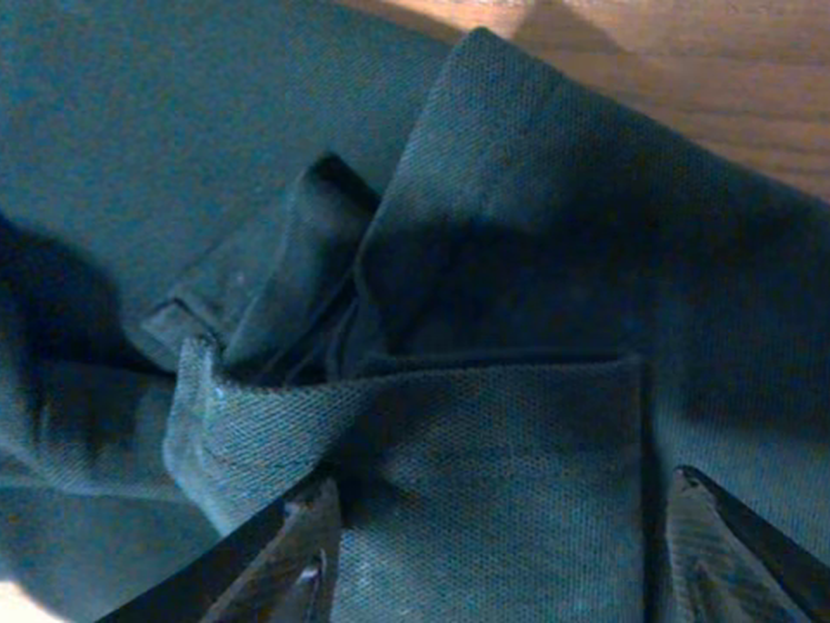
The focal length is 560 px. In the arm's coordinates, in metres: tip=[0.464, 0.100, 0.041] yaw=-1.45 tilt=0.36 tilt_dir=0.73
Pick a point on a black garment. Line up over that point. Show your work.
Black garment: at (593, 314)
Going straight down, the gripper lands at: (500, 515)
Gap right in the image ~ 0.013 m
Gap up in the image ~ 0.030 m
Image right, in the arm's axes = (cos(yaw), sin(yaw)) = (cos(-1.45), sin(-1.45)) = (0.121, -0.993)
Image up, in the arm's axes = (-sin(yaw), cos(yaw)) = (0.993, 0.121)
Move = gap right * image right + gap up * image up = 0.013 * (0.121, -0.993) + 0.030 * (0.993, 0.121) = (0.031, -0.009) m
Target = tip + move = (0.464, 0.100) + (0.031, -0.009) = (0.495, 0.091) m
Length of the move = sqrt(0.031**2 + (-0.009)**2) = 0.032 m
Lined up already (within 0.02 m)? 0.032 >= 0.02, so no
